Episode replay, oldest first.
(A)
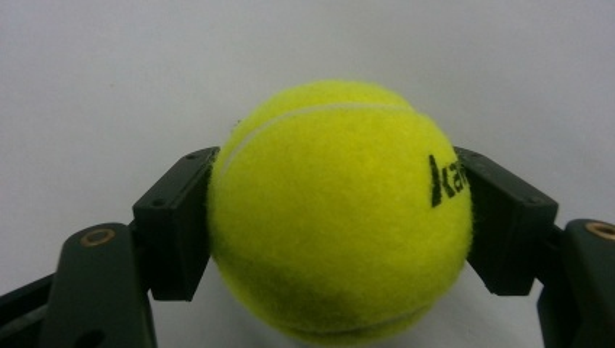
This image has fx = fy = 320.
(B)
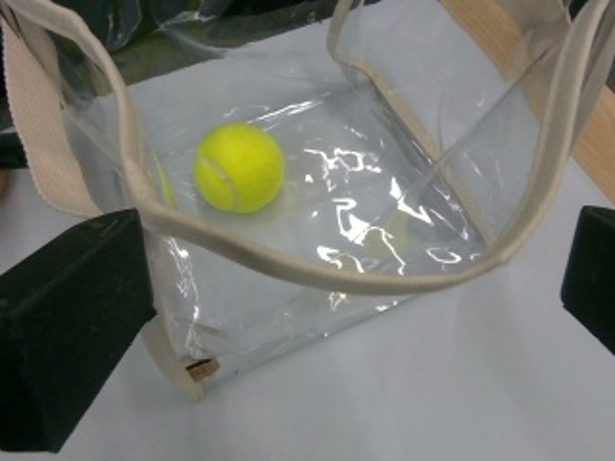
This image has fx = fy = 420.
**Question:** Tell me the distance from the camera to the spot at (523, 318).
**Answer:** 29.4 cm

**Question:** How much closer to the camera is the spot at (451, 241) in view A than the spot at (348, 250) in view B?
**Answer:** 25.0 cm

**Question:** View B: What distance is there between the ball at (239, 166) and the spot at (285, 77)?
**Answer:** 14.6 cm

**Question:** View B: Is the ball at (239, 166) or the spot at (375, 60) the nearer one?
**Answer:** the ball at (239, 166)

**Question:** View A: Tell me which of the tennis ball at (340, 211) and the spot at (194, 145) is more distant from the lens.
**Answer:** the spot at (194, 145)

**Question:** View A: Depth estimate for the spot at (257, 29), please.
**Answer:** 13.1 cm

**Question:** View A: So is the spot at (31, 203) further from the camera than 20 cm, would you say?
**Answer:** nope

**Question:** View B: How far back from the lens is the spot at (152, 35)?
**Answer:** 43.5 cm

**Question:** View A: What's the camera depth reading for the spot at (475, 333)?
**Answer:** 11.5 cm

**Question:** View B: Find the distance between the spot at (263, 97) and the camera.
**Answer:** 39.3 cm

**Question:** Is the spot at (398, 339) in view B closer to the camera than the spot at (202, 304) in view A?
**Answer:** nope

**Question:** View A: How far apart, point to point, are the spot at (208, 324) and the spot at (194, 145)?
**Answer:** 6.8 cm

